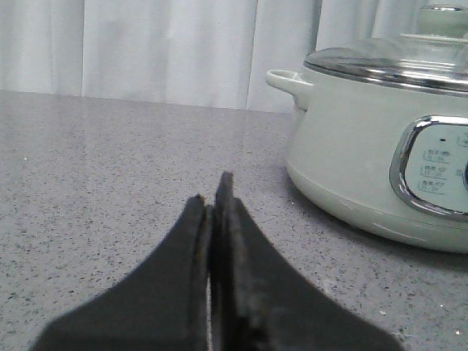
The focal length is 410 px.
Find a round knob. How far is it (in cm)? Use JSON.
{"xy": [449, 21], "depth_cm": 35.8}
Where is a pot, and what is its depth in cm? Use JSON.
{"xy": [385, 149], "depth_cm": 30.6}
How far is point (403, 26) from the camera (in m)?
0.755
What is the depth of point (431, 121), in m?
0.286
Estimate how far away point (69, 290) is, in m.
0.253
